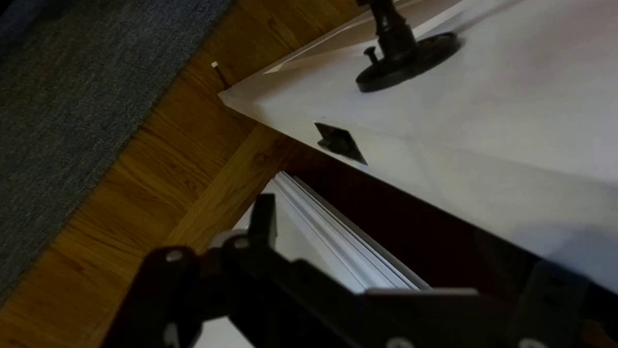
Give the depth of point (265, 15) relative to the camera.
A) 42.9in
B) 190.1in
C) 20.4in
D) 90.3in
A)
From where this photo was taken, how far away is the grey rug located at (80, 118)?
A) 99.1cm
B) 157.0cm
A)
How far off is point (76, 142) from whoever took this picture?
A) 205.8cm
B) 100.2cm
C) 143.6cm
B)
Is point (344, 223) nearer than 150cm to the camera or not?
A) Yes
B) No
A)
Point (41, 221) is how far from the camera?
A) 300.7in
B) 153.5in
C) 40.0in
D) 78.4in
C)
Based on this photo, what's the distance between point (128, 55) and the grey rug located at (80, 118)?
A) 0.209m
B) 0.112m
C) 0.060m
A)
